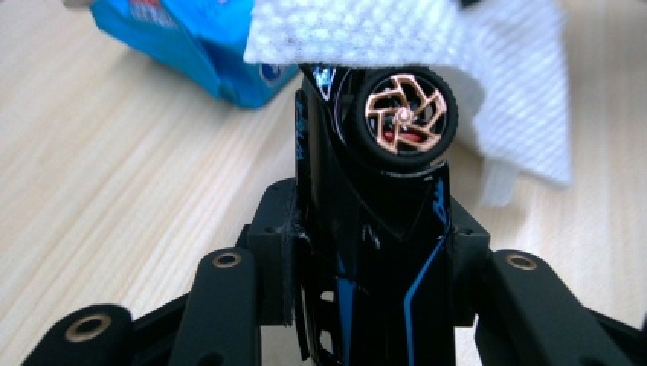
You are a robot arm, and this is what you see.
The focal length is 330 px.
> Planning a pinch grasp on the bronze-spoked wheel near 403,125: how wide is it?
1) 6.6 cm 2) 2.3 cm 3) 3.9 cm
2
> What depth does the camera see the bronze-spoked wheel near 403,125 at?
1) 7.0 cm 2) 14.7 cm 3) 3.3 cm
1
